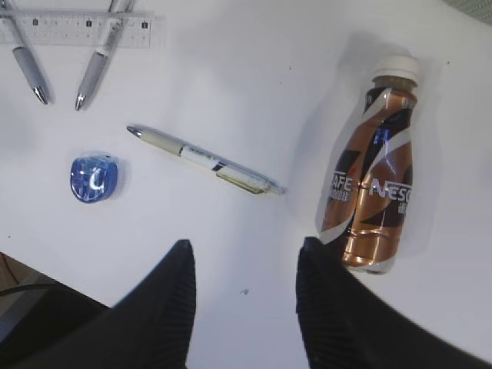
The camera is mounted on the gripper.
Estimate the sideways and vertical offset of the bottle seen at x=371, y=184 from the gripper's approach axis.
9.4cm to the right, then 4.8cm down
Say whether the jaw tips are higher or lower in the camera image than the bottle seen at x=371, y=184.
lower
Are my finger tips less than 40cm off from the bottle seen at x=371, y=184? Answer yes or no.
yes
